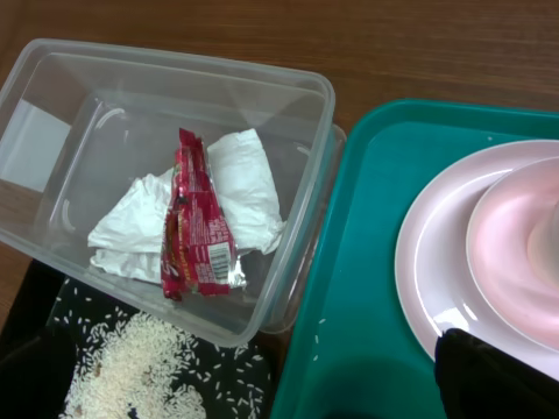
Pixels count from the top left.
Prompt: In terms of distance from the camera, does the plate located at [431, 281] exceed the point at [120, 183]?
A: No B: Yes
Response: A

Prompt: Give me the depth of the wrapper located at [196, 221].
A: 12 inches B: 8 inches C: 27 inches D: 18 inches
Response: A

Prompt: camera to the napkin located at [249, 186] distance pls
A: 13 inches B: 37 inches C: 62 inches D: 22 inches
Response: A

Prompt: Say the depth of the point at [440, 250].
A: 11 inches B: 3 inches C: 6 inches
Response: A

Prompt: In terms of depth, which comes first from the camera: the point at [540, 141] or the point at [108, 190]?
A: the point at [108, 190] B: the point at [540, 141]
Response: B

